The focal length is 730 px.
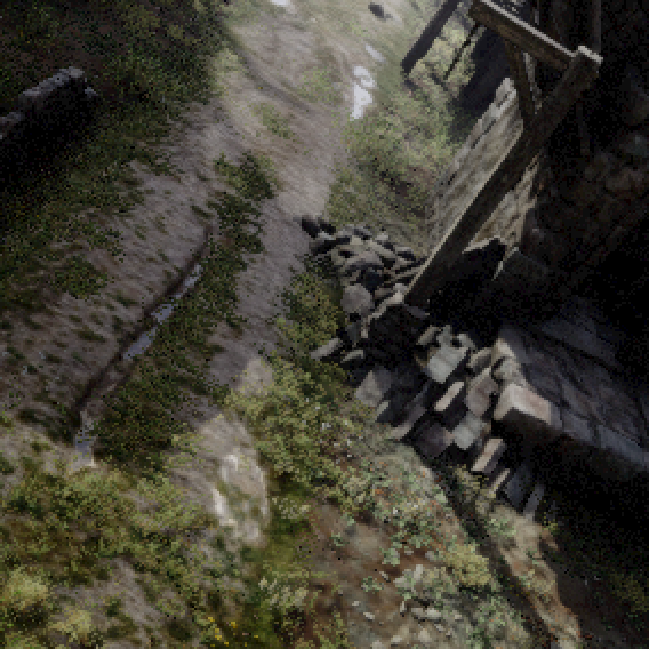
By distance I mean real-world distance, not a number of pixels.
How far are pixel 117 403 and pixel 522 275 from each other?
22.5 ft

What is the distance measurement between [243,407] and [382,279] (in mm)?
4869

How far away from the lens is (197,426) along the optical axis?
8.11m

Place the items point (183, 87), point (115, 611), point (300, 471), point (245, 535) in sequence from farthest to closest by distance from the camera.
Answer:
point (183, 87)
point (300, 471)
point (245, 535)
point (115, 611)

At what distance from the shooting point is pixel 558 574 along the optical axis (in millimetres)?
9512

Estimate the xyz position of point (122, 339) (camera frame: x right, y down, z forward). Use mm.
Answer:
(-2448, 224, 8700)

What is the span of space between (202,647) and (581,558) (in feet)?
20.4

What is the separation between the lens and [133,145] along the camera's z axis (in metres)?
12.7

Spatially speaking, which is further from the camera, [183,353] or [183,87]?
[183,87]

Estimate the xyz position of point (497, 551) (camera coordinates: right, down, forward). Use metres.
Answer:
(2.20, 2.96, 9.22)

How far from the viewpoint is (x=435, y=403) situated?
10.7 m

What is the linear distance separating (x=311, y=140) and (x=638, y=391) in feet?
28.8

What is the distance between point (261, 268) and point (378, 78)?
44.1 ft

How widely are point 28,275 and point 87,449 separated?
2720 mm

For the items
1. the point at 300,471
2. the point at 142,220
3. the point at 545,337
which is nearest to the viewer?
the point at 300,471

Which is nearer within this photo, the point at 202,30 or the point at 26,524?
the point at 26,524

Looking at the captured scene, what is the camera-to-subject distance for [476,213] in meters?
9.75

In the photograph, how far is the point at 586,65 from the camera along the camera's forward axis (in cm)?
867

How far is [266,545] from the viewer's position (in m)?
7.29

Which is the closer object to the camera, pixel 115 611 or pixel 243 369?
pixel 115 611

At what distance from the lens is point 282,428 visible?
889 cm

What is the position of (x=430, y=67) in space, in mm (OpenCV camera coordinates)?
(3451, -8393, 27110)

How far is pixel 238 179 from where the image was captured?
13.5 metres
